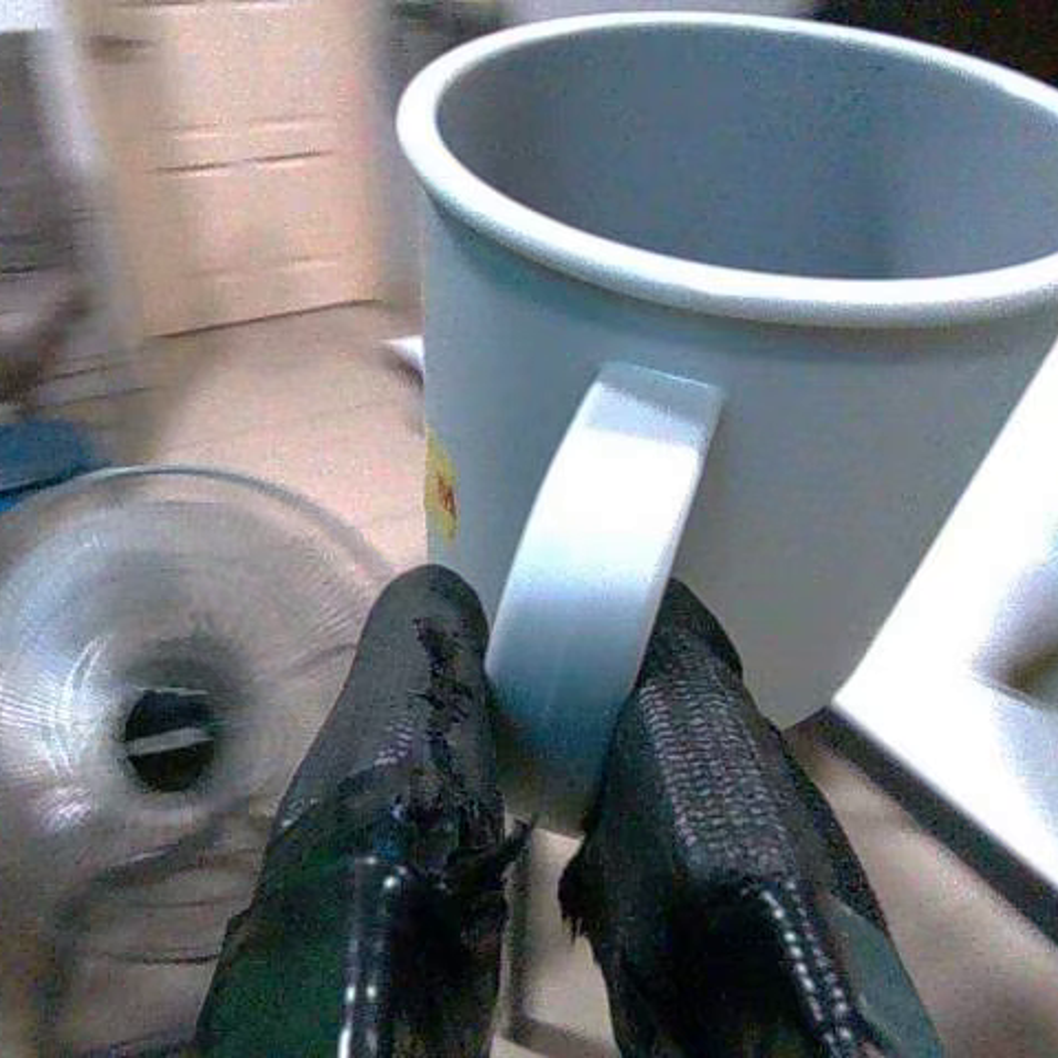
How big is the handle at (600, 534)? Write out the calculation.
Real span ~ 4.2 cm
Endpoints: (513, 810), (653, 371)
Span in the image = sqrt((653 - 513)**2 + (810 - 371)**2) = 461 px
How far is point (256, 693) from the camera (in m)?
0.752
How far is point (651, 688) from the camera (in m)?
0.068
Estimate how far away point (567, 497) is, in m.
0.072
